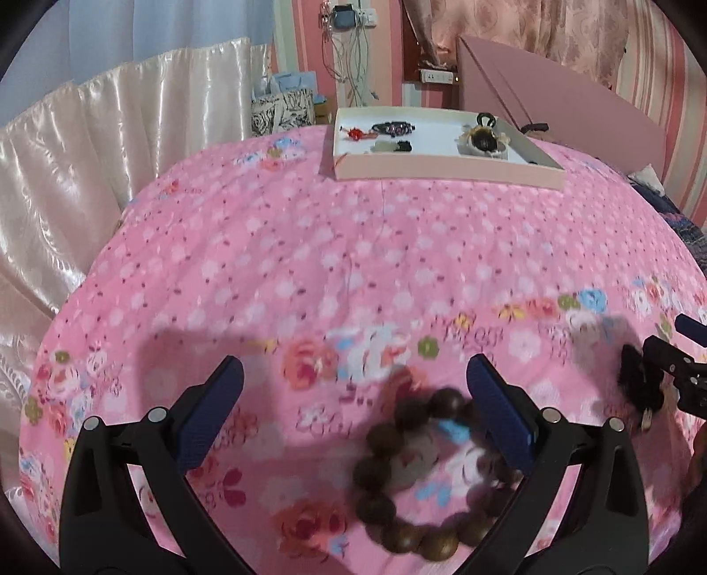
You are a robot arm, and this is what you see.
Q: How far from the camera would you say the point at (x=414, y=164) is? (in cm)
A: ~29.2 centimeters
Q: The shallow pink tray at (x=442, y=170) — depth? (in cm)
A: ~29.8 centimeters
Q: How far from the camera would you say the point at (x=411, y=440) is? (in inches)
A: ~4.9 inches
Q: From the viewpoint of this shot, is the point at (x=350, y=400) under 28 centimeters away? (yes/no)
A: yes
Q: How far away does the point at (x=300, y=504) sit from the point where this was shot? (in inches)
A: ~4.1 inches
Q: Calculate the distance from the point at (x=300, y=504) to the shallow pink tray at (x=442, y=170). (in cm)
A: ~34.2 centimeters
